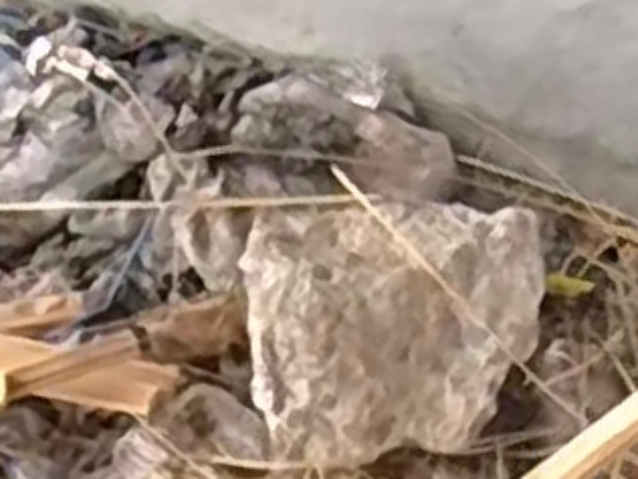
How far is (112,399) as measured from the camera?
3.225ft

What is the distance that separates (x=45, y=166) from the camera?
1176 mm

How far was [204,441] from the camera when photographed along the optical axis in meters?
0.99

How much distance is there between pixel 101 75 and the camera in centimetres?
119.3

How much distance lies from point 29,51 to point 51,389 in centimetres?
36.3

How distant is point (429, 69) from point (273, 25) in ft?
0.45

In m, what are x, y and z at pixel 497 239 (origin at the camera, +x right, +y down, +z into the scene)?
(0.131, 0.000, 1.001)

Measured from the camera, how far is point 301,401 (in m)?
0.95

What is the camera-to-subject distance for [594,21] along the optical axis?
3.479 feet

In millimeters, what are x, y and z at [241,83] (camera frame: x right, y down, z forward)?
(-66, -133, 1186)

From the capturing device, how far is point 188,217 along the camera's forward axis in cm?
108.7

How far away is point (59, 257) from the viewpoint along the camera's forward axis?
111.0cm

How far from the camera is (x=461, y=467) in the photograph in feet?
3.21

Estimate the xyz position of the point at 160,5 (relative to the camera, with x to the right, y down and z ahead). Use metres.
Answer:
(-0.135, -0.199, 1.189)

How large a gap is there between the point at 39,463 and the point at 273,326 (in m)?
0.20

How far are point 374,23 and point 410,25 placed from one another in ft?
0.10
